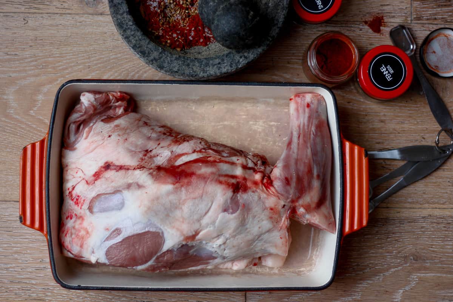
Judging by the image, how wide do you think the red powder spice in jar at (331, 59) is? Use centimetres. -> 5.1 cm
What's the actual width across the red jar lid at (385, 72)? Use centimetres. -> 5.3 cm
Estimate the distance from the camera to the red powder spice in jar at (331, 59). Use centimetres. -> 48.3 cm
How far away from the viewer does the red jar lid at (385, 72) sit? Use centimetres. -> 48.5 cm
